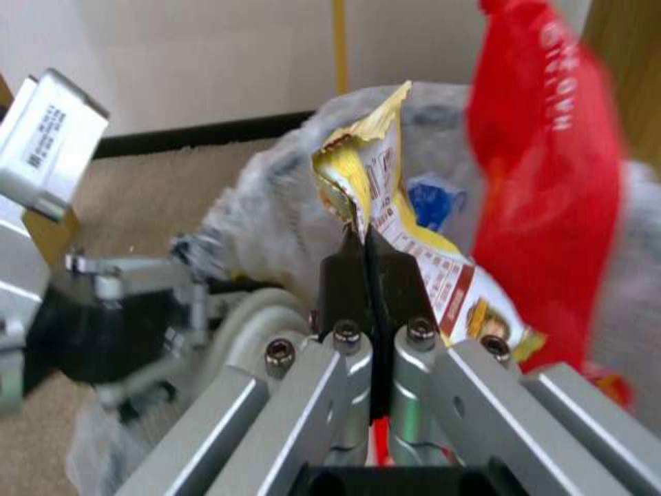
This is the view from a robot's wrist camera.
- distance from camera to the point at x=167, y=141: 898 mm
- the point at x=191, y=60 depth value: 827 mm
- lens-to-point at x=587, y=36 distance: 717 mm
